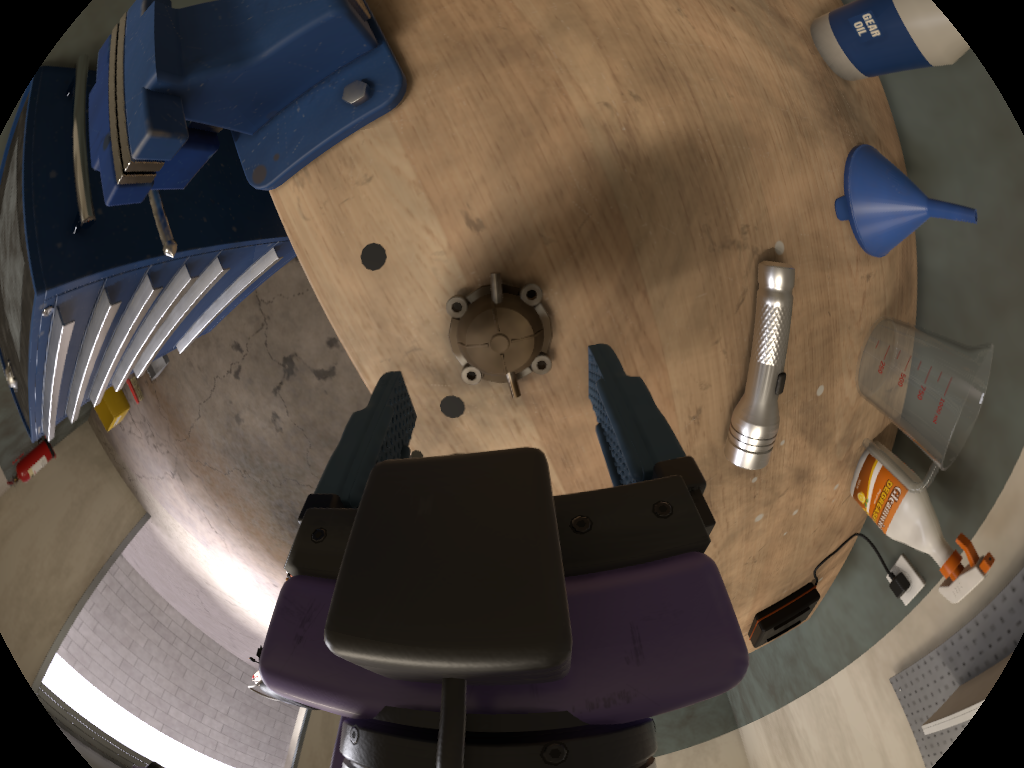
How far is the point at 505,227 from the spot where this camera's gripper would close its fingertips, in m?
0.104

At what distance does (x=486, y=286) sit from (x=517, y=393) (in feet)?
0.236

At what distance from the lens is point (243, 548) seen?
1715 mm

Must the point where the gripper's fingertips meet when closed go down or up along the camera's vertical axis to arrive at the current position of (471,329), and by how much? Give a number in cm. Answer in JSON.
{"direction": "up", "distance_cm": 3.2}

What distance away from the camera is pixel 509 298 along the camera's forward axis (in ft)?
0.670

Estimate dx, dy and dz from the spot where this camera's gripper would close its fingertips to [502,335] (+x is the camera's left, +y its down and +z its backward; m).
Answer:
(-0.001, -0.028, -0.043)

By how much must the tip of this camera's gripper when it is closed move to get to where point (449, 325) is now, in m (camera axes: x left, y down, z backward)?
(0.034, -0.038, -0.065)

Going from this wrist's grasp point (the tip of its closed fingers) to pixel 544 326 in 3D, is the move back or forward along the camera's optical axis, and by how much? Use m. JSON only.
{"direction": "forward", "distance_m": 0.059}

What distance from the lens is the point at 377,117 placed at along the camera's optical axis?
0.159m

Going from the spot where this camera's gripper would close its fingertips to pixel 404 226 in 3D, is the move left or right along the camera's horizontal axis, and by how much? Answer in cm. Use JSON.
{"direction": "left", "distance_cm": 6.1}

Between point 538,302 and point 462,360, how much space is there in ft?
0.207

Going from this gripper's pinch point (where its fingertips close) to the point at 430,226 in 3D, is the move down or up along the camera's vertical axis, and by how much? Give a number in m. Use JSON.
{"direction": "up", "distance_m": 0.098}

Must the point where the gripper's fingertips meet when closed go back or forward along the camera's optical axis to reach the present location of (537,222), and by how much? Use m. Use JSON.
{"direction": "forward", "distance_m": 0.038}

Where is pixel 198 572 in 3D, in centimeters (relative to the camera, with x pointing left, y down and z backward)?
(314.7, 189.2, -202.7)

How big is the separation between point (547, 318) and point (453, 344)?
6.3 centimetres

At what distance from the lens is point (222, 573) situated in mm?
1941

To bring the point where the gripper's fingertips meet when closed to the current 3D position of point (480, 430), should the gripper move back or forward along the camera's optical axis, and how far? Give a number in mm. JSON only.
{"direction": "forward", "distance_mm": 99}

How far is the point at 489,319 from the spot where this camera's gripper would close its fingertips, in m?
0.056

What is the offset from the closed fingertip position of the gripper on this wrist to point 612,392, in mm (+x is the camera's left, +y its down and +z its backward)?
(-42, 4, 41)

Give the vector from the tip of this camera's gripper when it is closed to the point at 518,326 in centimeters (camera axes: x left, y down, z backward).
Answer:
(-1.1, -3.4, -4.3)
